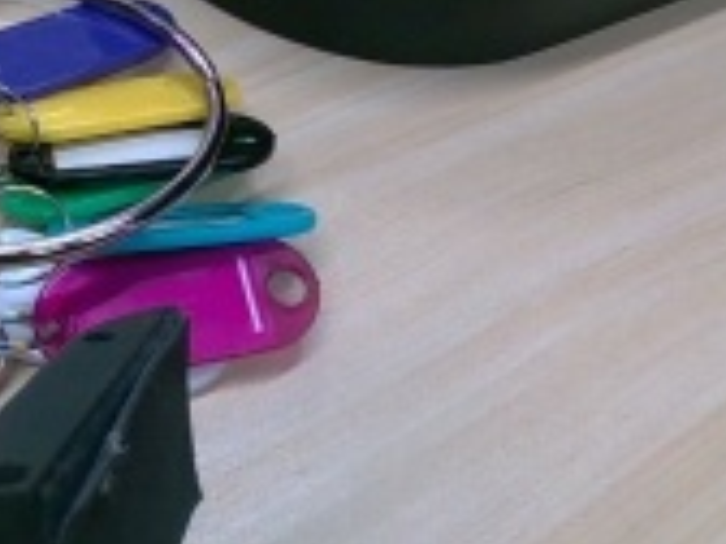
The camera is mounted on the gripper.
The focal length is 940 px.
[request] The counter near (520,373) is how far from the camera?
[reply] 0.177 metres.
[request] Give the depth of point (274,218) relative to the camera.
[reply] 0.167 metres.
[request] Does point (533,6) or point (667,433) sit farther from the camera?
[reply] Point (533,6).
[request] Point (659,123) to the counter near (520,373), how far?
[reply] 0.088 metres.
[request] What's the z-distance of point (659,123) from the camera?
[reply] 0.230 metres.
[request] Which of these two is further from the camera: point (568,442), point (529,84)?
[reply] Point (529,84).
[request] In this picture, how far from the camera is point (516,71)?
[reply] 0.227 metres.
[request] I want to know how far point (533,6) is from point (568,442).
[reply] 0.103 metres.
